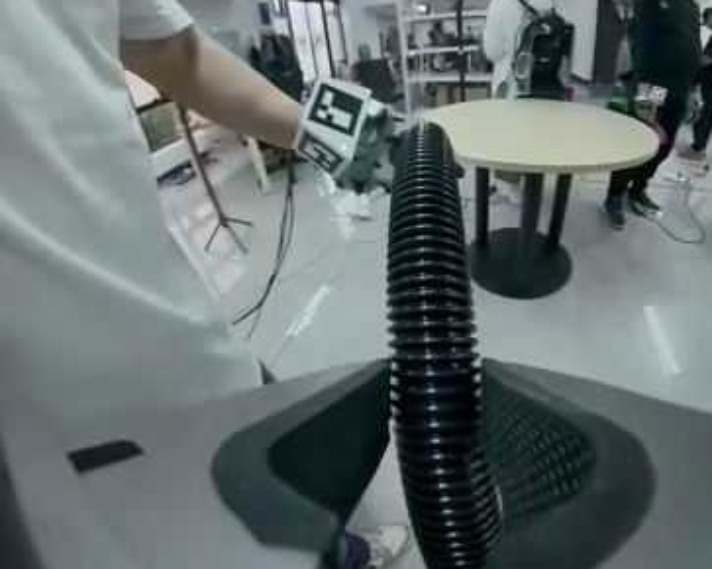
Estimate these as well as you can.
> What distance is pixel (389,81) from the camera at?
I'd say 3168 millimetres.
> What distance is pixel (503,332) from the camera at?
I'd say 1163 millimetres.
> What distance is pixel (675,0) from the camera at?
I'd say 447 millimetres.
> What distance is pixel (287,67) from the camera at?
I'd say 2238 millimetres.
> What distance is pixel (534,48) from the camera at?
I'd say 1008 millimetres.
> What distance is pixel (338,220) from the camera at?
I'd say 2130 millimetres.
